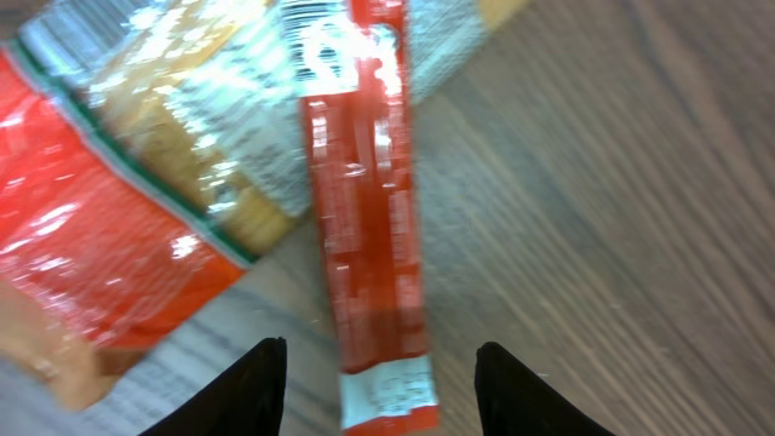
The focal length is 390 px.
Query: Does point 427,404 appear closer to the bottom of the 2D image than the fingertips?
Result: Yes.
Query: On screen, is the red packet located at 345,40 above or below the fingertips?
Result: Above.
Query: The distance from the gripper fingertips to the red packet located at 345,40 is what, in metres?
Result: 0.080 m.
